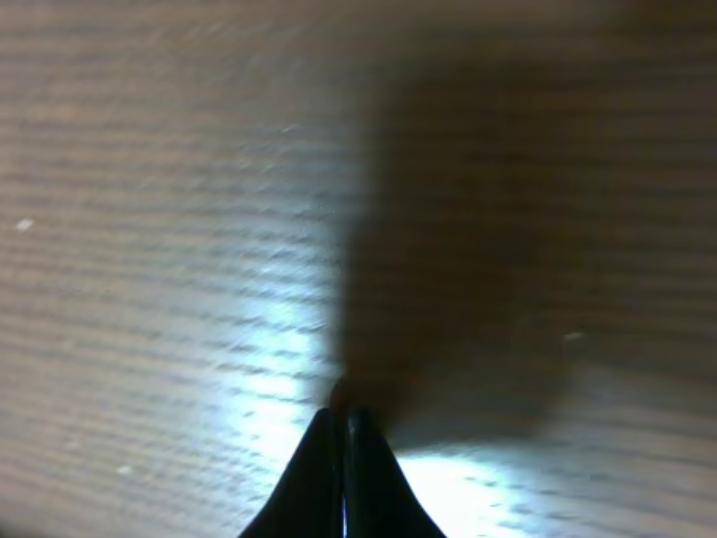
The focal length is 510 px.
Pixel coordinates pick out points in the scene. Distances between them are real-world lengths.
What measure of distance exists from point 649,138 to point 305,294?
59 mm

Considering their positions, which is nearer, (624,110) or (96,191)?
(624,110)

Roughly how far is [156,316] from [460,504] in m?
0.069

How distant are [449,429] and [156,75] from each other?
81mm

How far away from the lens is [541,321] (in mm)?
84

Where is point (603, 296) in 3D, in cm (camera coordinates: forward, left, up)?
(8.1, -3.8, -0.4)

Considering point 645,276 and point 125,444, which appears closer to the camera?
point 645,276

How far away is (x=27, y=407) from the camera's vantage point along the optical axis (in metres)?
0.113

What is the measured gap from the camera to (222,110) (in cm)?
8.4

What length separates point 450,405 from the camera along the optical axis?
9.1 centimetres

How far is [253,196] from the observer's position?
88 millimetres

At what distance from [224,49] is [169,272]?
0.137 feet

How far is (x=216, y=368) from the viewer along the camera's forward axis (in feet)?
0.326

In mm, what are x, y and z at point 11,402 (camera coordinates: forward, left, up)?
(114, 81, -31)

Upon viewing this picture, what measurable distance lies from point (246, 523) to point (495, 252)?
0.259ft

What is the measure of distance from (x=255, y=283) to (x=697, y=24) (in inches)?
3.03

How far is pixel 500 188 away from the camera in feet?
0.260

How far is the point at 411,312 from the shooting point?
8.8 cm

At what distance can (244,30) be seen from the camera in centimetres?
8.0

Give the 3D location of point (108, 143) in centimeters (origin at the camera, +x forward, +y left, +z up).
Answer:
(9.0, 4.6, 2.3)
